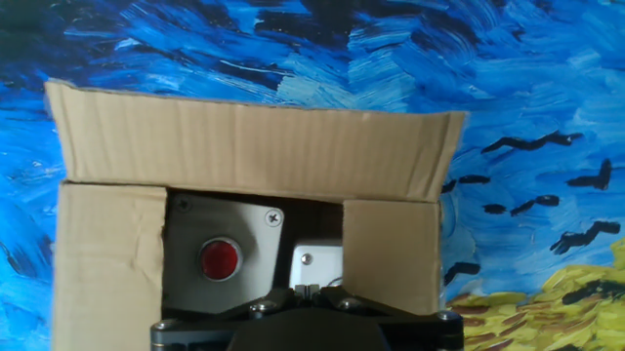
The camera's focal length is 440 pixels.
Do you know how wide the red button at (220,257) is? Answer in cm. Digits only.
2.4
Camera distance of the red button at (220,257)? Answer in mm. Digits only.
282
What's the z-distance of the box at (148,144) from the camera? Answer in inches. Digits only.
8.9
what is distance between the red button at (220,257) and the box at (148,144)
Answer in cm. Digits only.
9.2
